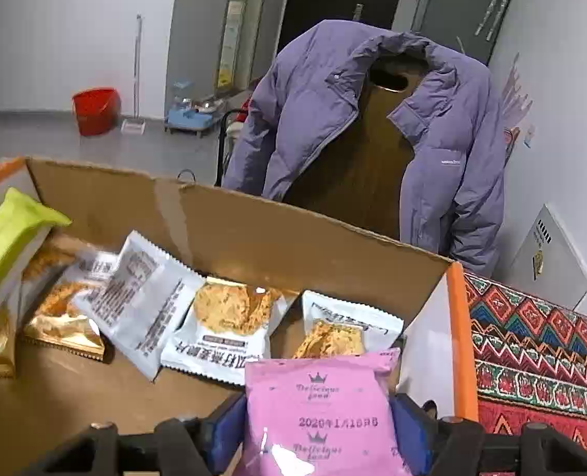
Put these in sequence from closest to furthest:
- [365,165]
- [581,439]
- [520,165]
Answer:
[581,439] < [365,165] < [520,165]

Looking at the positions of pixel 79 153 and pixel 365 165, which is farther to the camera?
pixel 79 153

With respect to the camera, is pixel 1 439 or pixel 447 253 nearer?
pixel 1 439

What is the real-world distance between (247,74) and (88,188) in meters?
3.87

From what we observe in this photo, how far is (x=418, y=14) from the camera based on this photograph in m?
2.15

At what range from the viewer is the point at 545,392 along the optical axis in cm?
21.6

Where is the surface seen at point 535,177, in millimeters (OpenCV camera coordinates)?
(834, -249, 1152)

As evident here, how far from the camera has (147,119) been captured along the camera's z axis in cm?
253.8

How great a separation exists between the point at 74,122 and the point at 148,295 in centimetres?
307.6

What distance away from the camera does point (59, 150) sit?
218.9cm

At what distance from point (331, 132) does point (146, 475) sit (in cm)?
79.8

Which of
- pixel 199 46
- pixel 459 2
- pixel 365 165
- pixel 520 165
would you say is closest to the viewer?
pixel 365 165

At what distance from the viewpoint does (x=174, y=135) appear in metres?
2.50

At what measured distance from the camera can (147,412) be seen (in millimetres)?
172

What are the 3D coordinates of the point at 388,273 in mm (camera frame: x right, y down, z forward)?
(56, 20, 220)

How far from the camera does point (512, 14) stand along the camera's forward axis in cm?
181.6

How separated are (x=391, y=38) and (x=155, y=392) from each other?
0.82 metres

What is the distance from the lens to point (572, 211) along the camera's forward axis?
86.5cm

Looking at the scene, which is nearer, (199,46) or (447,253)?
(447,253)

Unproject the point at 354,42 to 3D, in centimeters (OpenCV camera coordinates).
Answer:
(12.7, -45.4, 79.6)

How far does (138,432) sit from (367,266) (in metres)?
0.16

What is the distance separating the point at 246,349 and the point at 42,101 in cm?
343.0

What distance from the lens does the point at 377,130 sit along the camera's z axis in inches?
33.63
